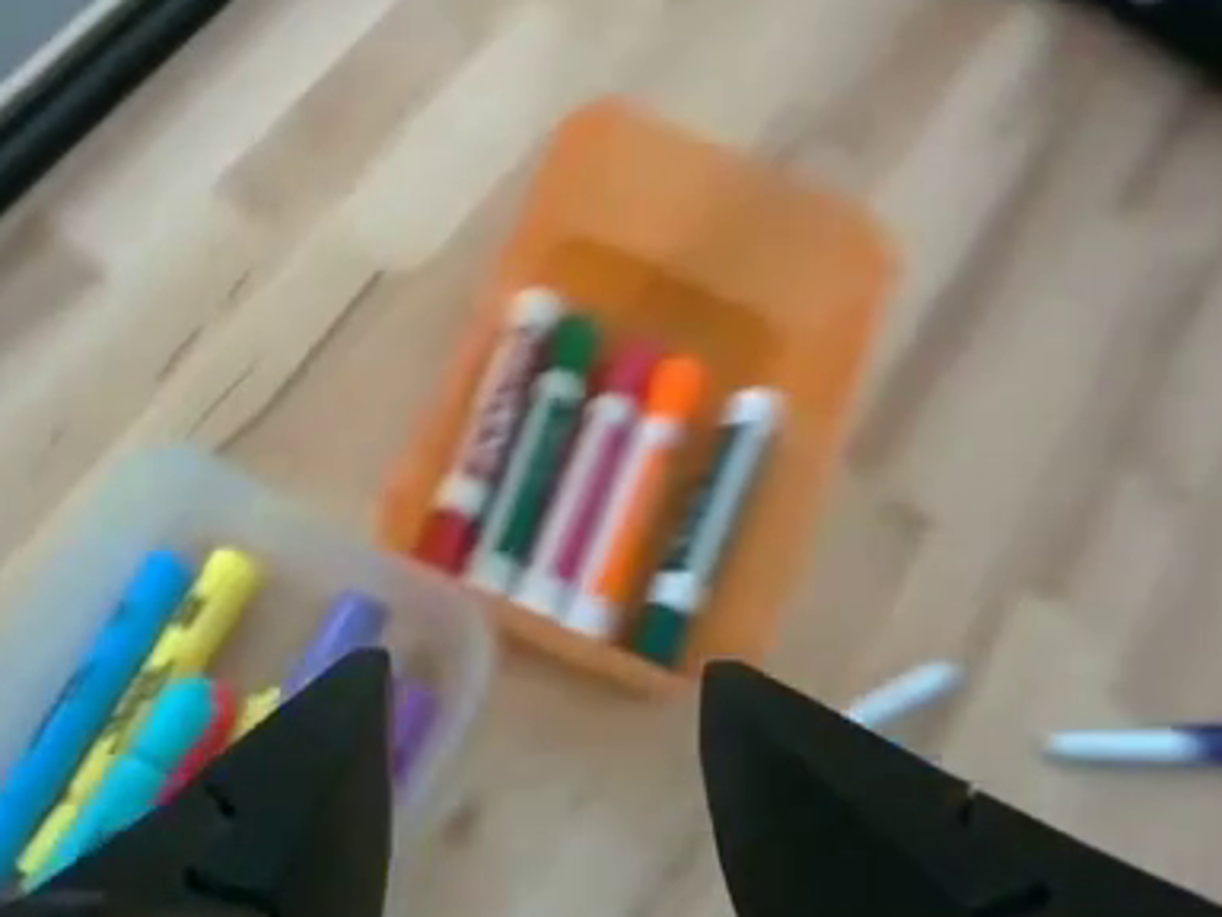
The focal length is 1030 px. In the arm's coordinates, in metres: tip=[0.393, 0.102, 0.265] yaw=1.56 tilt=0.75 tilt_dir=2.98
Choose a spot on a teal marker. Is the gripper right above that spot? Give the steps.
Teal marker: pixel (533, 469)
Where the gripper would land: (394, 866)
Offset right in the image ~ 0.044 m
Offset up in the image ~ 0.134 m
Image right, in the arm's axes = (cos(yaw), sin(yaw)) = (cos(1.56), sin(1.56)) = (0.011, 1.000)
Image up, in the arm's axes = (-sin(yaw), cos(yaw)) = (-1.000, 0.011)
Move = offset right * image right + offset up * image up = 0.044 * (0.011, 1.000) + 0.134 * (-1.000, 0.011) = (-0.134, 0.045) m
Goal = tip + move = (0.393, 0.102) + (-0.134, 0.045) = (0.259, 0.147) m
Distance to move = sqrt((-0.134)**2 + 0.045**2) = 0.141 m
Lined up (within 0.02 m)? 0.141 >= 0.02, so no
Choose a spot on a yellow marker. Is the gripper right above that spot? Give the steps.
Yellow marker: pixel (227, 577)
Where the gripper would land: (394, 866)
Offset right in the image ~ -0.061 m
Offset up in the image ~ 0.090 m
Image right, in the arm's axes = (cos(yaw), sin(yaw)) = (cos(1.56), sin(1.56)) = (0.011, 1.000)
Image up, in the arm's axes = (-sin(yaw), cos(yaw)) = (-1.000, 0.011)
Move = offset right * image right + offset up * image up = -0.061 * (0.011, 1.000) + 0.090 * (-1.000, 0.011) = (-0.091, -0.060) m
Goal = tip + move = (0.393, 0.102) + (-0.091, -0.060) = (0.302, 0.042) m
Distance to move = sqrt((-0.091)**2 + (-0.060)**2) = 0.109 m
Lined up (within 0.02 m)? 0.109 >= 0.02, so no
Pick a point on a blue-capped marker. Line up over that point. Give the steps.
Blue-capped marker: pixel (1191, 746)
Where the gripper would land: (394, 866)
Offset right in the image ~ 0.289 m
Offset up in the image ~ 0.042 m
Image right, in the arm's axes = (cos(yaw), sin(yaw)) = (cos(1.56), sin(1.56)) = (0.011, 1.000)
Image up, in the arm's axes = (-sin(yaw), cos(yaw)) = (-1.000, 0.011)
Move = offset right * image right + offset up * image up = 0.289 * (0.011, 1.000) + 0.042 * (-1.000, 0.011) = (-0.039, 0.289) m
Goal = tip + move = (0.393, 0.102) + (-0.039, 0.289) = (0.354, 0.391) m
Distance to move = sqrt((-0.039)**2 + 0.289**2) = 0.292 m
Lined up before the move (within 0.02 m)? 0.292 >= 0.02, so no
